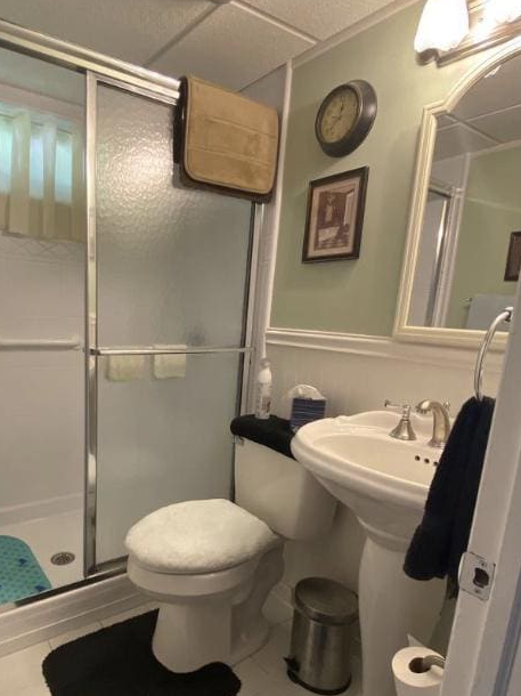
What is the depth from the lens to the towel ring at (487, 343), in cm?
76.7
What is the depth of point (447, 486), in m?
0.84
